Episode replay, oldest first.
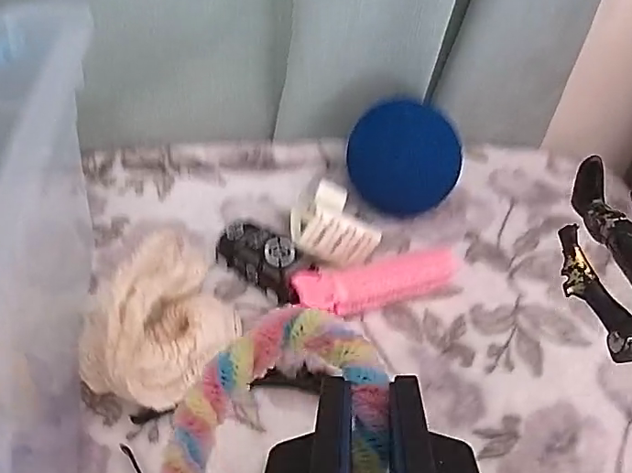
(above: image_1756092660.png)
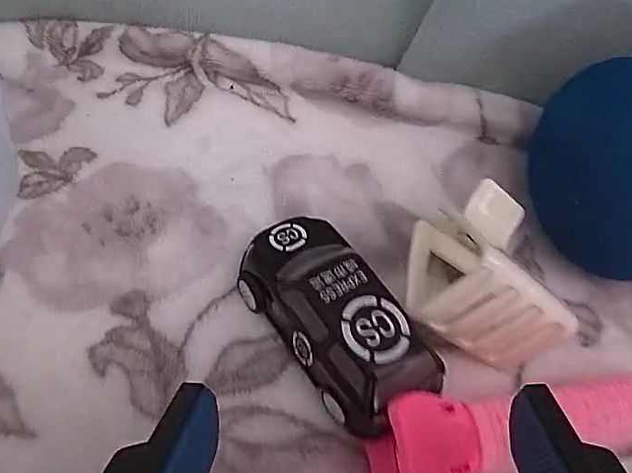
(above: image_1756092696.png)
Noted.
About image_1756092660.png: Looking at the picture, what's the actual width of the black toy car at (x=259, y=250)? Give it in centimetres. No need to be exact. approx. 4 cm
